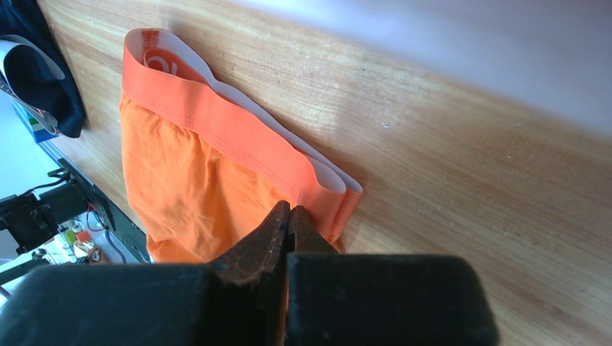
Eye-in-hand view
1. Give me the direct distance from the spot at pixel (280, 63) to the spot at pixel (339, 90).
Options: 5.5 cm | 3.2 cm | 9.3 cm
3.2 cm
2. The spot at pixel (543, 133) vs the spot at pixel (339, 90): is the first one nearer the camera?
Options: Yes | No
Yes
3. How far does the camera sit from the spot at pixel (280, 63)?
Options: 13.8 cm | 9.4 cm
13.8 cm
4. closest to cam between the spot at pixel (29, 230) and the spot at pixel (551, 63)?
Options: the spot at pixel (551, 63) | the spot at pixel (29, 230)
the spot at pixel (551, 63)
